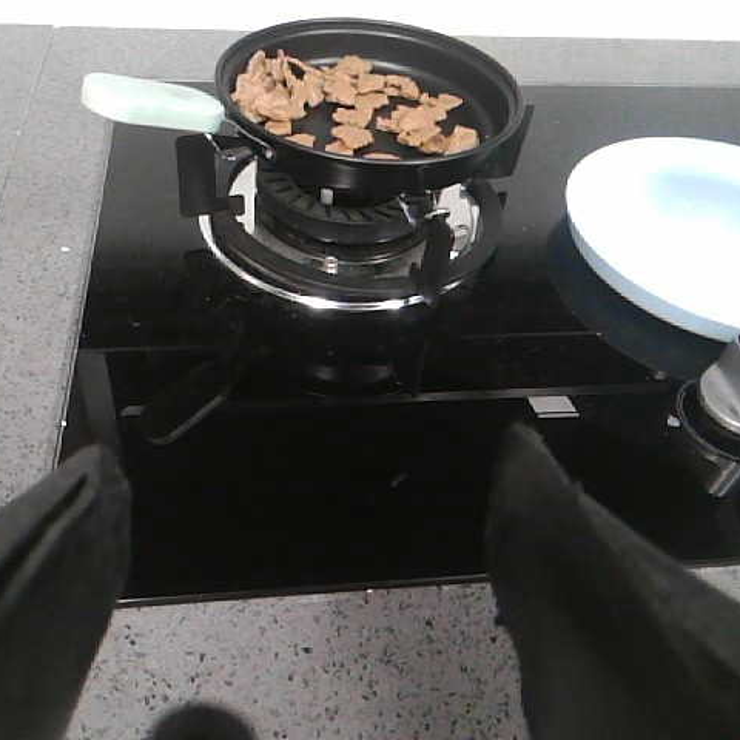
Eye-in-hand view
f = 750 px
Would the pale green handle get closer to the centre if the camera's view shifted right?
No
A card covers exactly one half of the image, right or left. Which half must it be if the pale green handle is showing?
Right
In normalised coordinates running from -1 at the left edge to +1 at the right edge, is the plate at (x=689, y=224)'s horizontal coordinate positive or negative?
Positive
